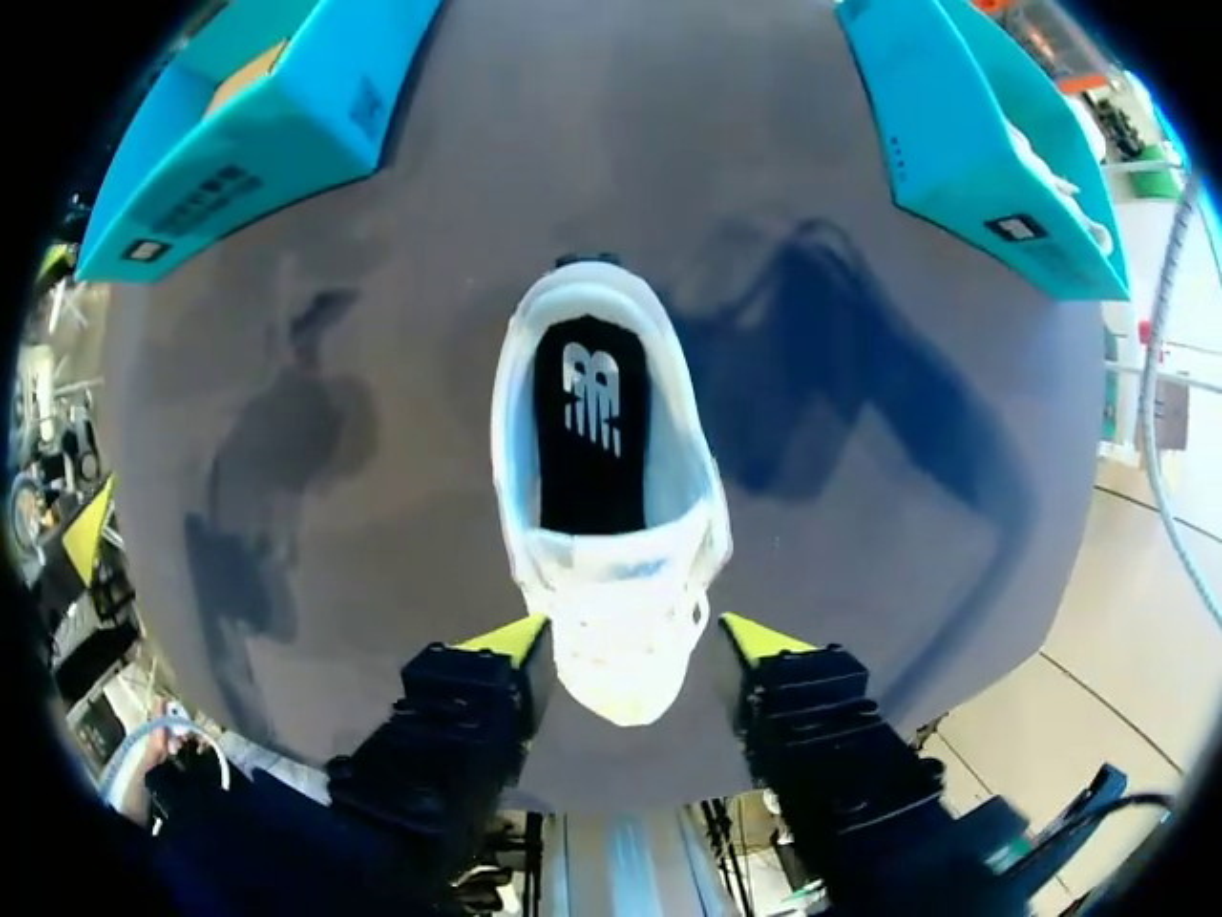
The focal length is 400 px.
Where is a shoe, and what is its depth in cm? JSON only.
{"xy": [604, 469], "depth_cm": 21.6}
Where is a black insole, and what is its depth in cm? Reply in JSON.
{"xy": [592, 371], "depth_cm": 20.0}
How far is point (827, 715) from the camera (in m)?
0.06
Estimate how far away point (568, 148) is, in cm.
20.2
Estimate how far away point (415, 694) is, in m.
0.07
